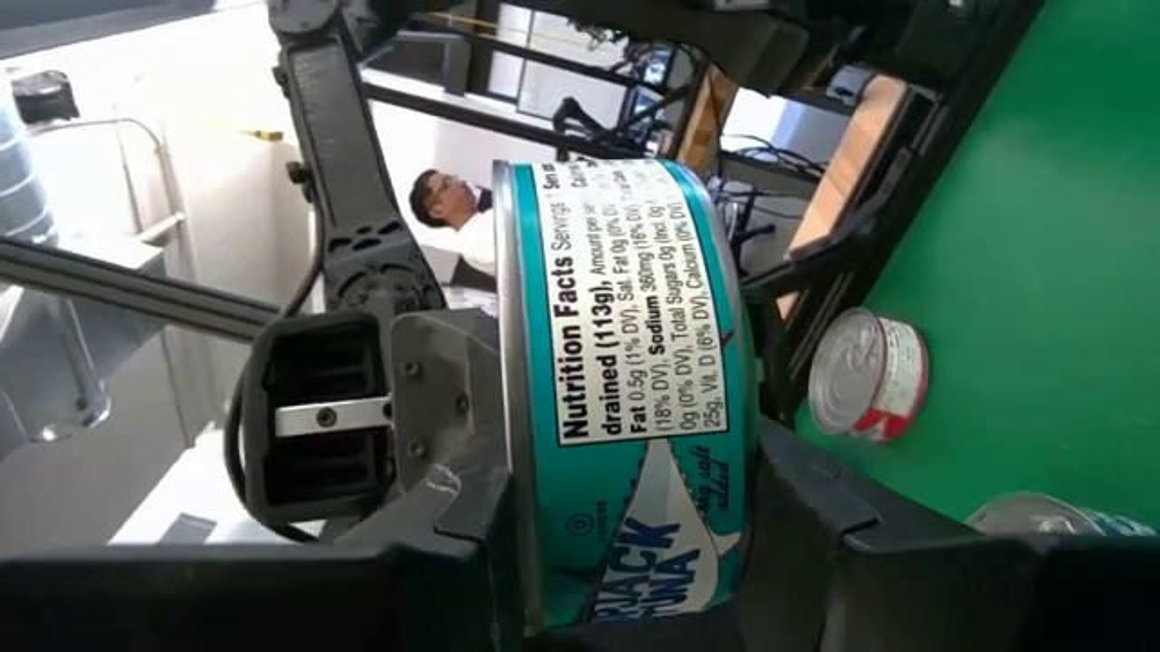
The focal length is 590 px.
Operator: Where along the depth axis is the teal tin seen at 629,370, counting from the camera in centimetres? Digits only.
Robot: 7.7
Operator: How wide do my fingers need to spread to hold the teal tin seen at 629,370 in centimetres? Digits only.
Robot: 3.3
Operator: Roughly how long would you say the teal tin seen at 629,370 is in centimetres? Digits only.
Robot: 7.0
